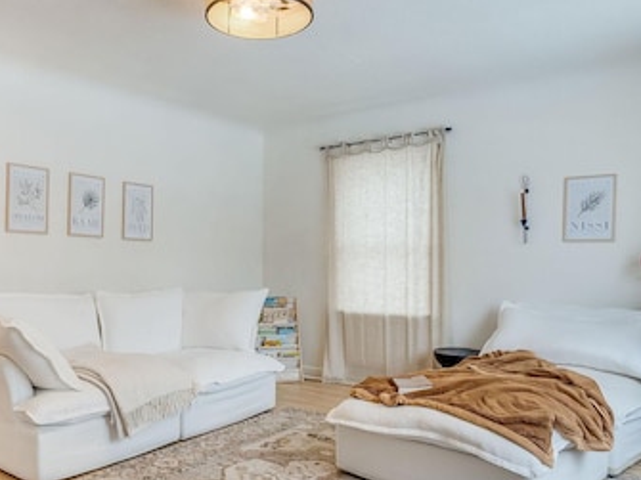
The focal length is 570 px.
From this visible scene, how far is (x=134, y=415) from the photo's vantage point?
2923 mm

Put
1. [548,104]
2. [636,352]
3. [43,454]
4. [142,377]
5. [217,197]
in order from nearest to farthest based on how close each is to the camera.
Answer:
[43,454]
[142,377]
[636,352]
[548,104]
[217,197]

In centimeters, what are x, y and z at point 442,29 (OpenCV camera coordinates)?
(67, -120, 352)

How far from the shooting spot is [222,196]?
545cm

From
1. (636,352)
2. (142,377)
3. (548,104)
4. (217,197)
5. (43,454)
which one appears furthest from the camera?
(217,197)

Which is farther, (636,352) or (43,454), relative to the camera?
(636,352)

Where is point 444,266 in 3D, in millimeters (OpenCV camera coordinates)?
(976, 233, 4869)

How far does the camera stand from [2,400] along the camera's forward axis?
2.69 meters

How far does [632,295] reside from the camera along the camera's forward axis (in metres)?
4.25

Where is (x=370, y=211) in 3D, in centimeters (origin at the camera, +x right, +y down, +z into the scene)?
(41, -24, 520)

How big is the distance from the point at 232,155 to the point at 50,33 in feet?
8.27

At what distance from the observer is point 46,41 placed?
3.29 m

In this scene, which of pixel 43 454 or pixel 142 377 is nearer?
pixel 43 454

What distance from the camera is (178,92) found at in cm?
449

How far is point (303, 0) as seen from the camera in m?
2.62

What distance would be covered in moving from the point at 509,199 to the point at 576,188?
1.47 feet

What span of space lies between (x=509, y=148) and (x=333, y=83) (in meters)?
1.44

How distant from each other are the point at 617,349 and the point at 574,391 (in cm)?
98

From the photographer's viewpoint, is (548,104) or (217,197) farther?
(217,197)

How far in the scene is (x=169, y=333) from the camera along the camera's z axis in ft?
13.7

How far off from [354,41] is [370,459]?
241cm

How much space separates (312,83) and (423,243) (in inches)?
63.1

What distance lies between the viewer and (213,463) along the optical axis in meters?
3.03
